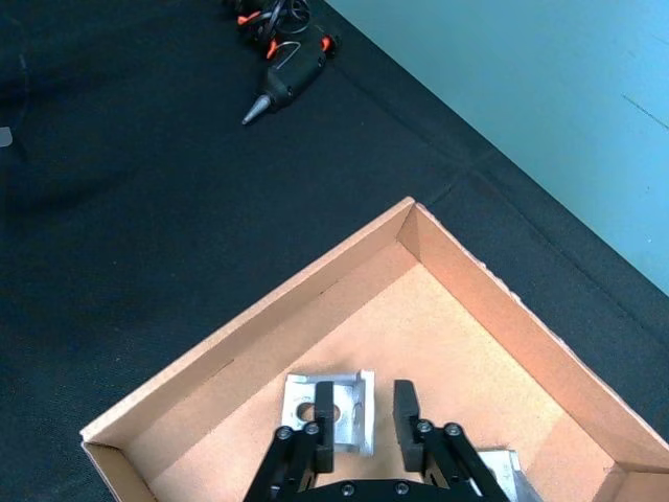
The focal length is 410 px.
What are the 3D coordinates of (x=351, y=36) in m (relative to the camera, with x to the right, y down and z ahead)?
(0.016, -0.195, 0.370)

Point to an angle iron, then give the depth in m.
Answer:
(350, 411), 0.202 m

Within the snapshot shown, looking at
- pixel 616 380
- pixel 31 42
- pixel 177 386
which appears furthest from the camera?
pixel 31 42

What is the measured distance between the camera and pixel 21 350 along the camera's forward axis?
0.683 feet

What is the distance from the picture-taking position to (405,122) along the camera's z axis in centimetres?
33.0

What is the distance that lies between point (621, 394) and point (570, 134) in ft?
1.379

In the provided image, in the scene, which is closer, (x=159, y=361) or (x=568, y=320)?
(x=159, y=361)

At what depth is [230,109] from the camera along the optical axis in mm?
307

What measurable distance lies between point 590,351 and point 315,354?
17.9cm

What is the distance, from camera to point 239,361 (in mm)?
222

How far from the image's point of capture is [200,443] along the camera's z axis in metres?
0.201

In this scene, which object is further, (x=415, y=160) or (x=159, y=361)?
(x=415, y=160)

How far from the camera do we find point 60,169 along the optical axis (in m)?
0.260

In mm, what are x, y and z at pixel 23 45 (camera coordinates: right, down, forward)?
(-229, -152, 302)

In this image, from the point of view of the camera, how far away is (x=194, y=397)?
21.0 centimetres

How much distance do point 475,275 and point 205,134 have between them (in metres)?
0.206

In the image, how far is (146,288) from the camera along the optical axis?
0.235m

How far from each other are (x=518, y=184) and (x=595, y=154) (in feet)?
1.046
